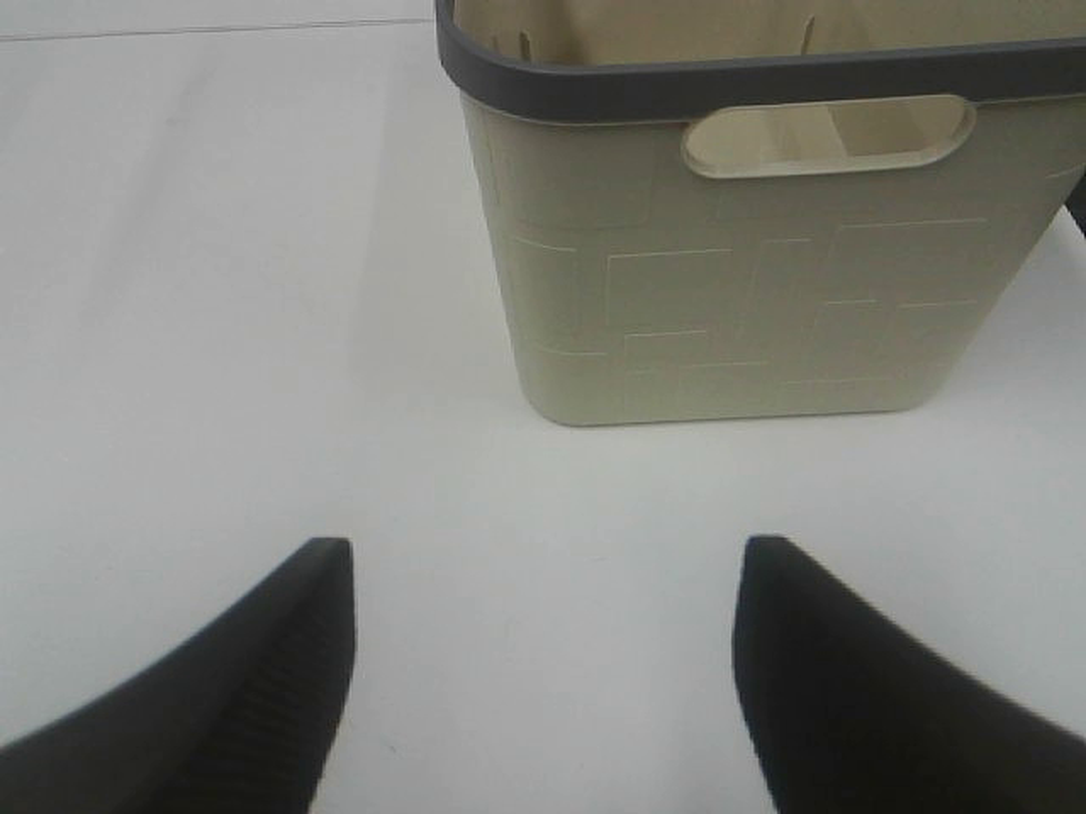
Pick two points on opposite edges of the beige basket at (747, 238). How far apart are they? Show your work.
Actual size ≈ 20.4 cm
Edge pixels: (484, 213), (1054, 213)
Apparent size = 1054 - 484 = 570 px
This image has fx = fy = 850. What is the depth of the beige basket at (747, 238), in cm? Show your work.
Depth = focal length * actual size / apparent size = 850 * 20.4 / 570 = 30.4 cm
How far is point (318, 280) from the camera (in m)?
0.490
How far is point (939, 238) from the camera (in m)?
0.311
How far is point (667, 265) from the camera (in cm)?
32.0
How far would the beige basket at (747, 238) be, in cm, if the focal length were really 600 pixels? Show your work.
Depth = focal length * actual size / apparent size = 600 * 20.4 / 570 = 21.5 cm
